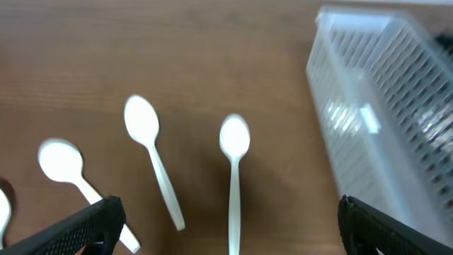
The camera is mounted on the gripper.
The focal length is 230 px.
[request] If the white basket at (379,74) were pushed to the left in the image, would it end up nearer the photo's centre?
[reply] yes
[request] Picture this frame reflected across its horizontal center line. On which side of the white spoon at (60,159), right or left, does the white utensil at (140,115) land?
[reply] right
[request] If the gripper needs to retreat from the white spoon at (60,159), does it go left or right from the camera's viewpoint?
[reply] right
